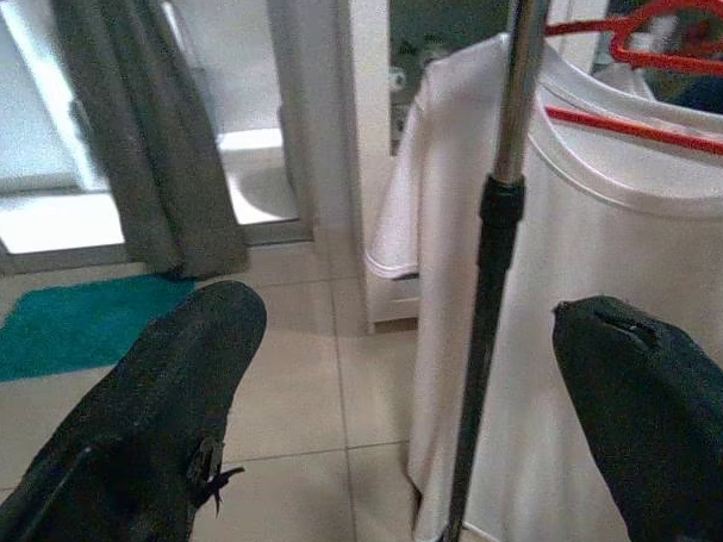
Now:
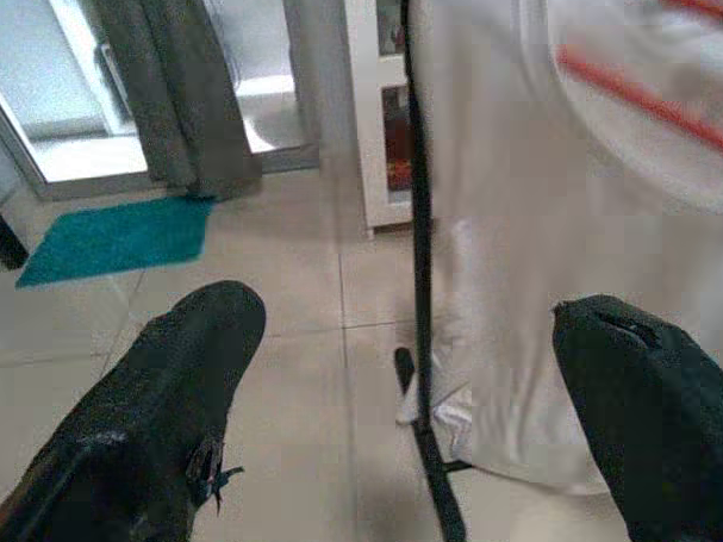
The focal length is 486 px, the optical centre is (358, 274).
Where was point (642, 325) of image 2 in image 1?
on the gripper
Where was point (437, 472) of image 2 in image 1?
out of view
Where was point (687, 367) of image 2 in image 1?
on the gripper
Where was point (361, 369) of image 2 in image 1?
[370, 502]
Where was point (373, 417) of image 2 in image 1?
out of view
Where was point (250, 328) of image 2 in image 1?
on the gripper
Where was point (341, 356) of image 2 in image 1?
[346, 484]
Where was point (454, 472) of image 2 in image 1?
out of view
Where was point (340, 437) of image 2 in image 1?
out of view
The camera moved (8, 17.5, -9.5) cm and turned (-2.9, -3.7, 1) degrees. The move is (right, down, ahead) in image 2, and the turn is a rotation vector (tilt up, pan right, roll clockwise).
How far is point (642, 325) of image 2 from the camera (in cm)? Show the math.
Same point in image 1: it moves with the camera, so can't triangulate
Depth by eye: about 7.9 cm
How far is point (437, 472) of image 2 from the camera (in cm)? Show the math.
Same point in image 1: out of view, so can't triangulate
Depth by eye: about 83.5 cm
